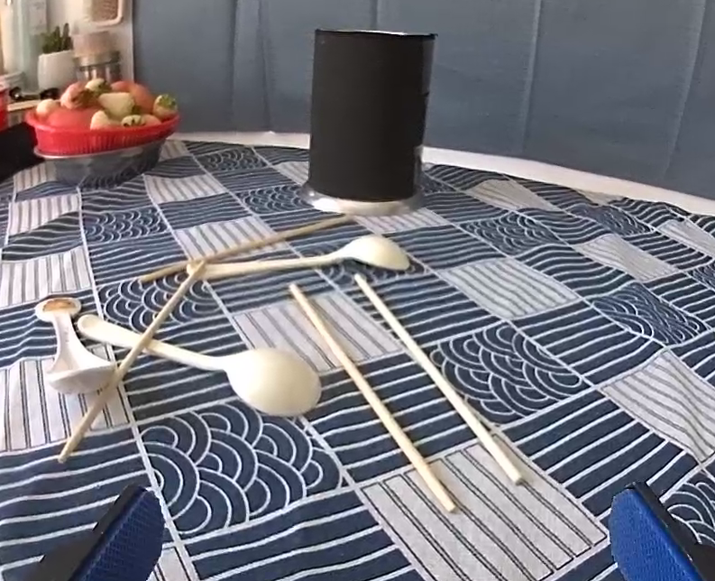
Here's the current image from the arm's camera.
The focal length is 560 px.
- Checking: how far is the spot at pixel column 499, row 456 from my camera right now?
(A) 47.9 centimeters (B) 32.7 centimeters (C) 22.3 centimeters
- C
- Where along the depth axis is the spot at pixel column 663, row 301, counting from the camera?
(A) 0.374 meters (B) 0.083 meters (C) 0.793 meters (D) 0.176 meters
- A
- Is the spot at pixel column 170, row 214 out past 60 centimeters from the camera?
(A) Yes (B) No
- B
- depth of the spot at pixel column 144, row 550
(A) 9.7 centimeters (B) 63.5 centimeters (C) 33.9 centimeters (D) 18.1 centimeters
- A
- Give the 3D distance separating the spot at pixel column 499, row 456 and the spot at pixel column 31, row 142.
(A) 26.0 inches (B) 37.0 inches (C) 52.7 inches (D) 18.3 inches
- A
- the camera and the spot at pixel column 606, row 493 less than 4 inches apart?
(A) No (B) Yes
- A
